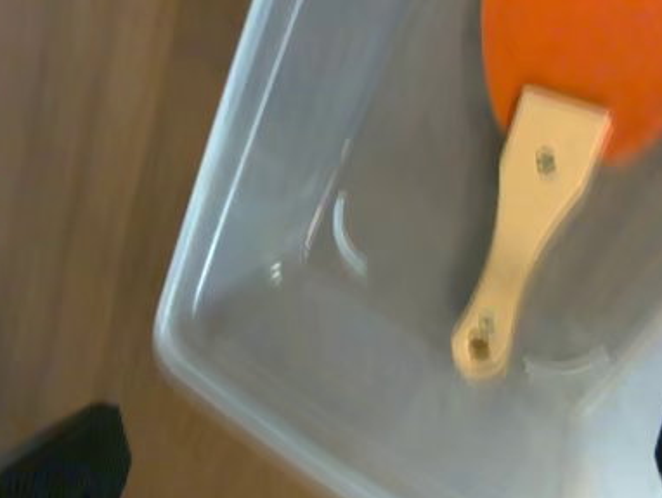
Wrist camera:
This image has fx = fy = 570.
Pulling the handle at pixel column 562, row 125 to centre it in the picture: is the trailing edge its left or right side?

right

Which side of the handle do I nudge, right or left, so it ends up closer to the middle of the image?

right

Sweeping upward from the bottom border of the picture, would the handle be reached after the scraper?

no

If a hand at the photo's centre reaches for the scraper, does it go left or right?

right

If the scraper were removed, would the number of items to the left of the gripper, from the camera's view, go down?

no

